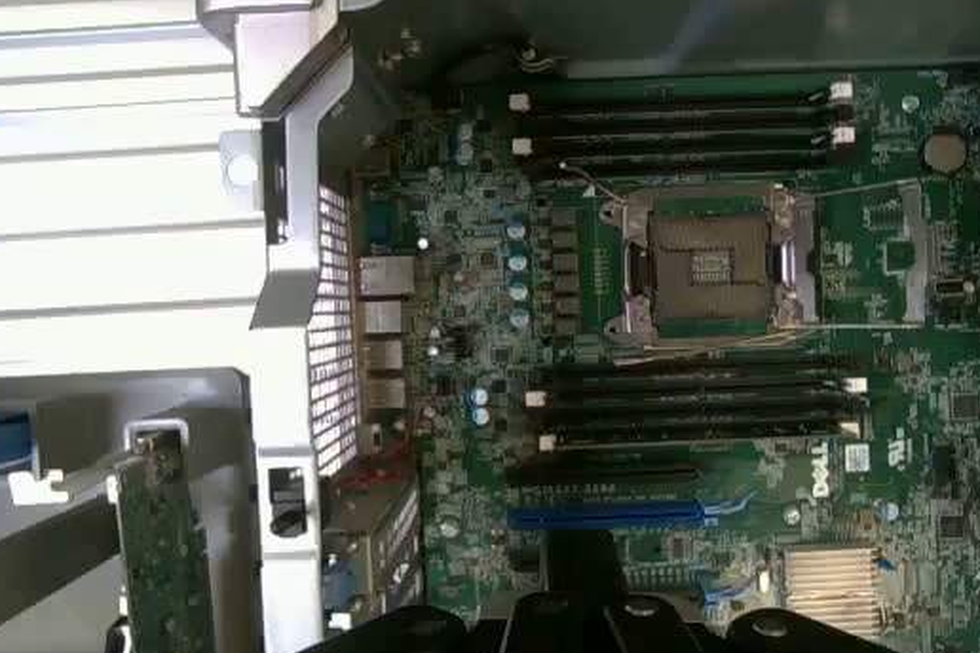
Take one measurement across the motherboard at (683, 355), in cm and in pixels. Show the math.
True span ≈ 24.9 cm
Edges: (677, 79), (690, 604)
Span in the image = sqrt((690 - 677)^2 + (604 - 79)^2) = 525 px
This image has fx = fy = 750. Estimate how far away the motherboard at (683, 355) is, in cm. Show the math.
Depth = focal length * true span / span in the image = 750 * 24.9 / 525 = 35.6 cm
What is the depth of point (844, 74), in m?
0.350
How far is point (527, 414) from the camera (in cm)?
35.4
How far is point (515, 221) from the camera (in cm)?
35.4
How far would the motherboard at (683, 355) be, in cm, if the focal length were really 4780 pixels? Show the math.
Depth = focal length * true span / span in the image = 4780 * 24.9 / 525 = 226.7 cm
